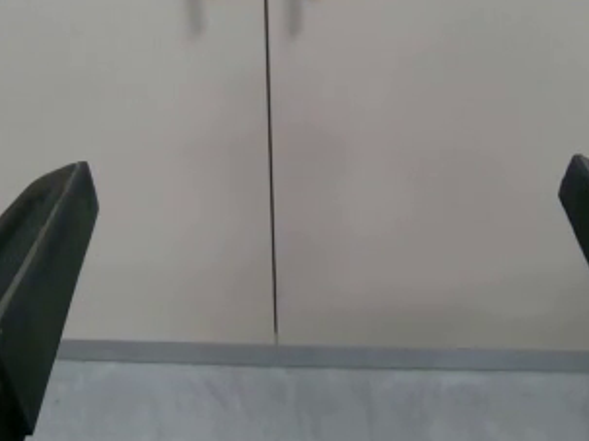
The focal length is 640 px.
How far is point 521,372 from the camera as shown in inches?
33.84

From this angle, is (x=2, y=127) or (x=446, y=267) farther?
(x=446, y=267)

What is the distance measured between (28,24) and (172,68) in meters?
0.123

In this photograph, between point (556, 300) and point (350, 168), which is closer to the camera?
point (350, 168)

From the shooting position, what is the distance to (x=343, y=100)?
55.9cm

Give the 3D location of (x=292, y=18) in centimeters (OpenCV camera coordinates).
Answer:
(-0.2, -16.4, 51.2)

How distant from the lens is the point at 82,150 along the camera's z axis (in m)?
0.598

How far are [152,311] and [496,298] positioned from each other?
1.287ft

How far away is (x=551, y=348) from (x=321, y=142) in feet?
1.319

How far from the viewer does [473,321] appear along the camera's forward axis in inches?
29.14

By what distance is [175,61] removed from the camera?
53.9 cm

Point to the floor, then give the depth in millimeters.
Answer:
(308,434), 793 millimeters

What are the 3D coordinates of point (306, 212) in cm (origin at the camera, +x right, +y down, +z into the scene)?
(1.1, -0.8, 64.2)

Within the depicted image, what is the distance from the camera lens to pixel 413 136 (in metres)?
0.581

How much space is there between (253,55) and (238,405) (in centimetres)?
47.7

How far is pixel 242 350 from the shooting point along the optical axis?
848mm

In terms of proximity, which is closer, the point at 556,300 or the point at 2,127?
the point at 2,127

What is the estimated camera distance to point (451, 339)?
759mm
